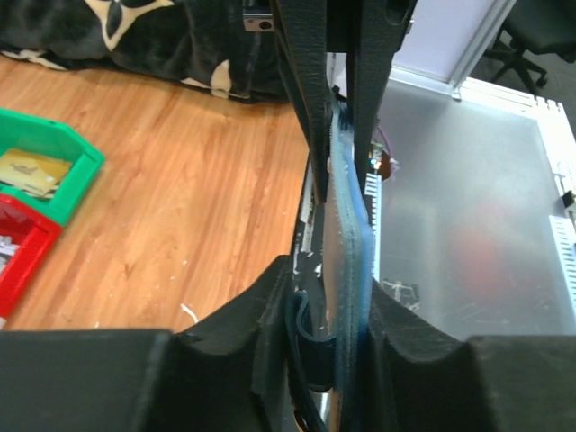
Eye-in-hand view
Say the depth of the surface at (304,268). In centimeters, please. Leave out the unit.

56.0

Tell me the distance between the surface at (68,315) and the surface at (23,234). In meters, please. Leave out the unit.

0.124

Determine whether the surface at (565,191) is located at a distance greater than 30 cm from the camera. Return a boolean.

true

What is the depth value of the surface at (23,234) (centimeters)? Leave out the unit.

51.9

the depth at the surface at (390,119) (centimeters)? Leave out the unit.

75.9

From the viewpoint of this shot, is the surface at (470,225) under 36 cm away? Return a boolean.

false

